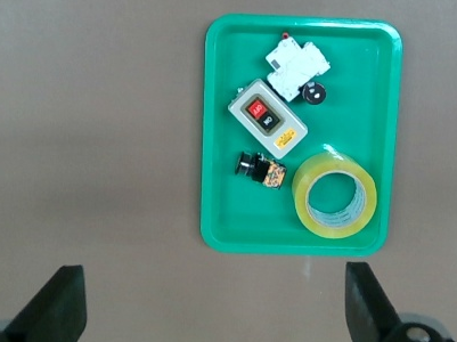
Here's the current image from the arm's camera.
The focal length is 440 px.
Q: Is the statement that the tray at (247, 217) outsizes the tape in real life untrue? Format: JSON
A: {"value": "no"}
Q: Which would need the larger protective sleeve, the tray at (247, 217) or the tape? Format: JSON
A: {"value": "the tray"}
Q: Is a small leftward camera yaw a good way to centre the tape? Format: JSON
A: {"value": "no"}
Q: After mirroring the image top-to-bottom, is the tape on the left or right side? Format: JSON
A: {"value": "right"}
